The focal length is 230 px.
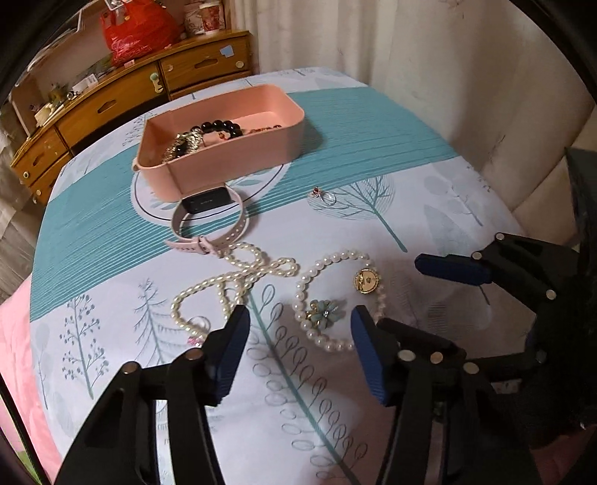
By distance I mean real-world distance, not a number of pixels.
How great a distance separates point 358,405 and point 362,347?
0.07 meters

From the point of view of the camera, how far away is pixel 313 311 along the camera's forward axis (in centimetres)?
15.7

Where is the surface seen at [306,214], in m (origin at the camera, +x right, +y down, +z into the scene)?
(0.008, -0.033, 0.195)

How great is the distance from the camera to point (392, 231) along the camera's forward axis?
0.19m

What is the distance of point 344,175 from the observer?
0.22 m

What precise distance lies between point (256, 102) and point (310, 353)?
30.1 cm

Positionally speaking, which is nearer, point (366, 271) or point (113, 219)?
point (366, 271)

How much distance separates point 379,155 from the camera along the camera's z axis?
0.24 meters

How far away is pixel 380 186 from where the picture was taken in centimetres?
21.4

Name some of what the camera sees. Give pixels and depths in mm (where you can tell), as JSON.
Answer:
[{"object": "blue flower brooch", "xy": [323, 314], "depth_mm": 156}, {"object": "small ring", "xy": [325, 196]}, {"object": "pink tray", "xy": [231, 149], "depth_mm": 183}, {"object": "black bead bracelet", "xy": [220, 127]}, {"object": "tablecloth", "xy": [429, 194], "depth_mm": 213}, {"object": "pink smartwatch", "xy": [211, 220], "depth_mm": 191}]

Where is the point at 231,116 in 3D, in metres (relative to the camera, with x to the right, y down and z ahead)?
(-0.089, -0.186, 0.263)

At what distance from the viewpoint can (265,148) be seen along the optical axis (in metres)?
0.20

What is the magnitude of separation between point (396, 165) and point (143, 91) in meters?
0.89

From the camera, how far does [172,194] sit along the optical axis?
0.19 meters

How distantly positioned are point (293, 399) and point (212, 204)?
168 mm

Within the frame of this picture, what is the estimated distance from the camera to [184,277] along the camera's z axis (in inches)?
6.55

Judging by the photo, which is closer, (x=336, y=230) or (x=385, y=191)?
(x=336, y=230)

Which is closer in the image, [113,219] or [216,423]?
[216,423]
